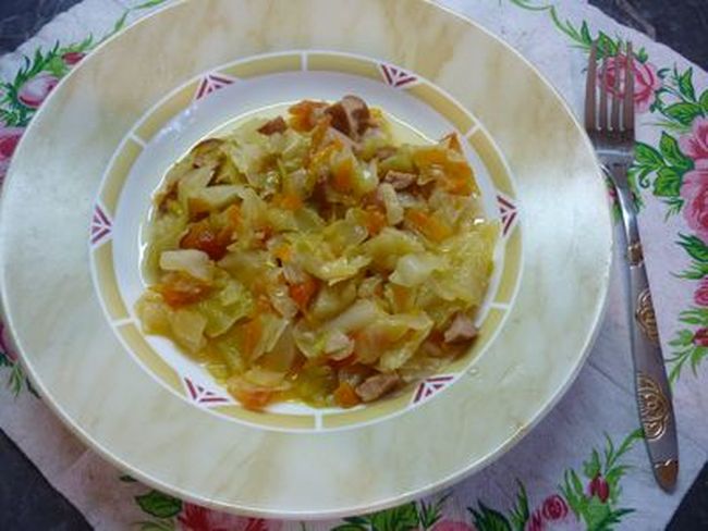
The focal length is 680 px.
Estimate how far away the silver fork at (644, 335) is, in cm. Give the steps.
Edge pixels: (608, 56), (658, 485)
Real size ≈ 18.0 cm
Size in the image = sqrt((658 - 608)^2 + (485 - 56)^2) = 432 px
Distance = focal length * real size / size in the image = 680 * 18.0 / 432 = 28.3 cm
